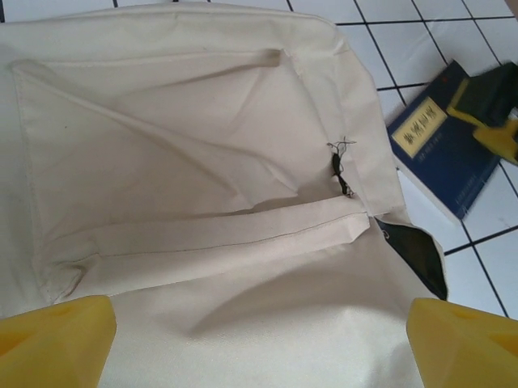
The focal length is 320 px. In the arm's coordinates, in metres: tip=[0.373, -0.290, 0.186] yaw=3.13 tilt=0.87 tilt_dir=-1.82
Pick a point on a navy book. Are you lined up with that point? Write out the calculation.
Navy book: pixel (441, 149)
Where the gripper would land if lowered vertically: (211, 317)
Gap right in the picture ≈ 0.260 m
Gap up in the picture ≈ 0.182 m
Picture right, in the arm's axes = (cos(yaw), sin(yaw)) = (cos(3.13), sin(3.13)) = (-1.000, 0.012)
Picture up, in the arm's axes = (-sin(yaw), cos(yaw)) = (-0.012, -1.000)
Move = gap right · picture right + gap up · picture up = 0.260 · (-1.000, 0.012) + 0.182 · (-0.012, -1.000) = (-0.262, -0.179) m
New position = tip + move = (0.373, -0.290) + (-0.262, -0.179) = (0.111, -0.469) m
Distance to move = √((-0.262)² + (-0.179)²) = 0.317 m
Lined up (within 0.02 m)? 0.317 ≥ 0.02, so no
